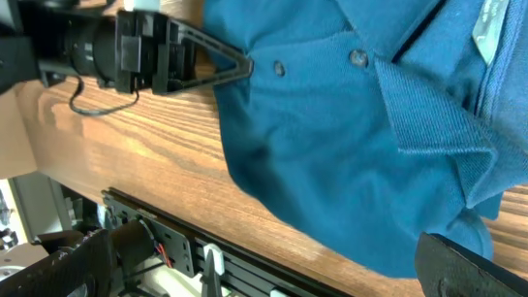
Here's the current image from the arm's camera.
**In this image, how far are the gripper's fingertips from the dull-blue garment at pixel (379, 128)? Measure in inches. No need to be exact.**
~6 inches

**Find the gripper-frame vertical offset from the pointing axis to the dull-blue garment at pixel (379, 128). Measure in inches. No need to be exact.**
1 inch down

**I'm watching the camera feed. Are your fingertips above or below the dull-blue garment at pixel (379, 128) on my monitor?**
below

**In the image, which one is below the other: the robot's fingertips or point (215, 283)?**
point (215, 283)

